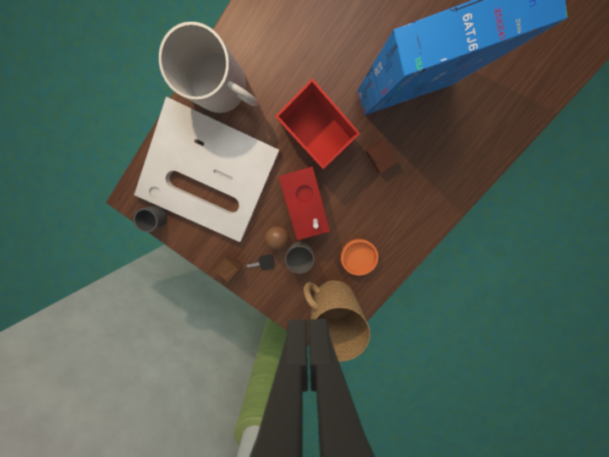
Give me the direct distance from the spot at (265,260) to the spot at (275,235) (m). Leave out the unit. 0.07
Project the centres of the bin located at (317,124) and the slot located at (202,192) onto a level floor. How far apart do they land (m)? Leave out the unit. 0.22
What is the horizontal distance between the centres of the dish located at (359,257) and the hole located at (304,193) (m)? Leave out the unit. 0.15
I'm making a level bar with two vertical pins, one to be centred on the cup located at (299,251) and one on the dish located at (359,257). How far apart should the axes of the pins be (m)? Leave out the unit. 0.10
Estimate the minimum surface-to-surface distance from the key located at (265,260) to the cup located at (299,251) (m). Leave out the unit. 0.03
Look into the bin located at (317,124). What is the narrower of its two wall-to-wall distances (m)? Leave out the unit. 0.07
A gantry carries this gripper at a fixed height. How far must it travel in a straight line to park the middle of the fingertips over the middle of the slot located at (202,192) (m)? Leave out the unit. 0.18
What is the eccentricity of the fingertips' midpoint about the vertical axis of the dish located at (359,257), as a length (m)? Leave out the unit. 0.13
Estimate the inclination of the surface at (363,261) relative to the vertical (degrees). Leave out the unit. 90
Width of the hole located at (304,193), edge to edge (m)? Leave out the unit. 0.03
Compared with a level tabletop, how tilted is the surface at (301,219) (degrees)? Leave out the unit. 0
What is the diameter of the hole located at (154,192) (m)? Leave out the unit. 0.02
